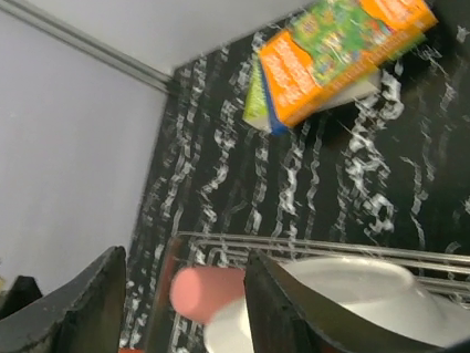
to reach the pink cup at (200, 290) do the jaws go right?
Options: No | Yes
Yes
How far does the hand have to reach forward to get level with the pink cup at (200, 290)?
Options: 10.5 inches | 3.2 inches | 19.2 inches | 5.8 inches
5.8 inches
